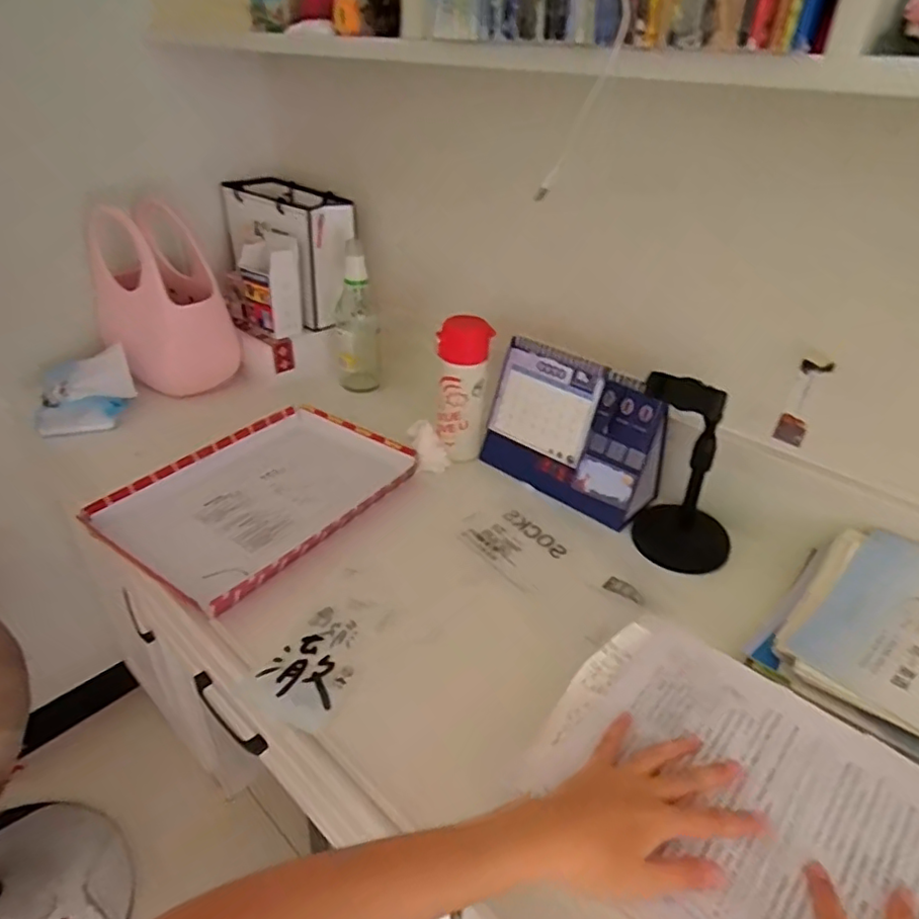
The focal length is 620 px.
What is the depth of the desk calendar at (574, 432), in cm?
79.8
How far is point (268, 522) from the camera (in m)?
0.766
